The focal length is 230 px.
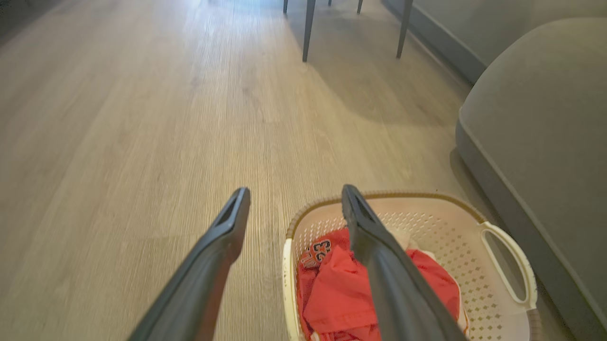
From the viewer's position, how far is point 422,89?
31.37 inches

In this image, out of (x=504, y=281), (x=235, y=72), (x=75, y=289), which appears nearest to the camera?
(x=504, y=281)

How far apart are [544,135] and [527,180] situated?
0.08 meters

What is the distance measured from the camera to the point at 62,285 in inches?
15.18

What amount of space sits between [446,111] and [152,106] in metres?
0.91

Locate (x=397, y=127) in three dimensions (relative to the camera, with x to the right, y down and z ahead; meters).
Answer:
(0.279, -0.103, 0.674)

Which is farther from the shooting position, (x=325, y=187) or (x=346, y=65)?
(x=346, y=65)

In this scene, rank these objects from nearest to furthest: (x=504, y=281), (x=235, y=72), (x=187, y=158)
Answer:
(x=504, y=281), (x=187, y=158), (x=235, y=72)

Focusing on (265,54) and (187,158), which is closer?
(187,158)

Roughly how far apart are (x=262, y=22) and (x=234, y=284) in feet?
3.59

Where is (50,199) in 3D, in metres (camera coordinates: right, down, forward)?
(-0.561, 0.083, 0.487)

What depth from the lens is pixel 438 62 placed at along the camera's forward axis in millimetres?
921

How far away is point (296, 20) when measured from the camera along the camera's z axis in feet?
3.59

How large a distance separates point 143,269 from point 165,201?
142 mm

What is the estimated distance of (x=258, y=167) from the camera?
1.849ft

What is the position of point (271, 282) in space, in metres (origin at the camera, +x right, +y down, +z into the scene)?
(-0.053, 0.213, 0.405)

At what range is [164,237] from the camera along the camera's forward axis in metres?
0.45

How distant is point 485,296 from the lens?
0.31 m

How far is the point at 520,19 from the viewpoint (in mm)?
602

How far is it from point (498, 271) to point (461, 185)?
0.974ft

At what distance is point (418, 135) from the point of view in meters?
0.66

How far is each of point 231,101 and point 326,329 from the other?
0.63 m
